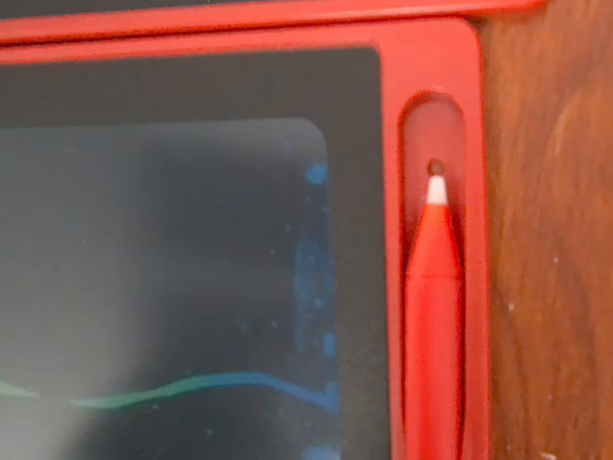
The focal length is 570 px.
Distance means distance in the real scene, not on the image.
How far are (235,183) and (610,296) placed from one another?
62mm

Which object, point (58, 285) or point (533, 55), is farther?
point (58, 285)

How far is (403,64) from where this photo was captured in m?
0.088

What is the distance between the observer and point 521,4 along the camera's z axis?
8.1 centimetres

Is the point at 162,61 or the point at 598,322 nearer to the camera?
the point at 598,322

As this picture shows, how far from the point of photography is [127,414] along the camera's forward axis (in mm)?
110

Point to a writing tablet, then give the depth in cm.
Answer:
(5, 398), 11.9 cm

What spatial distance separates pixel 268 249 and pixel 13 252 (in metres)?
0.048

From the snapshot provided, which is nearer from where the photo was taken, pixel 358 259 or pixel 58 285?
pixel 358 259

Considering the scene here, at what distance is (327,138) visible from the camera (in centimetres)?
9.4

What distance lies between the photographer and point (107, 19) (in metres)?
0.106

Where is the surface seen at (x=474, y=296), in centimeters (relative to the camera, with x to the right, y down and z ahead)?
(2.6, 1.0, 8.5)

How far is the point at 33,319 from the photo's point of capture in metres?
0.116

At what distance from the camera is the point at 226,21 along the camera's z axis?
0.325ft

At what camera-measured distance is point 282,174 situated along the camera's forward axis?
0.317ft

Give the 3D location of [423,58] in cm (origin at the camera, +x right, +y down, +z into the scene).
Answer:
(1.8, -2.3, 8.7)

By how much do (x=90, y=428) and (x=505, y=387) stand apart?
77 mm

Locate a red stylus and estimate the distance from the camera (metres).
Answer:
[432, 398], 0.085 metres
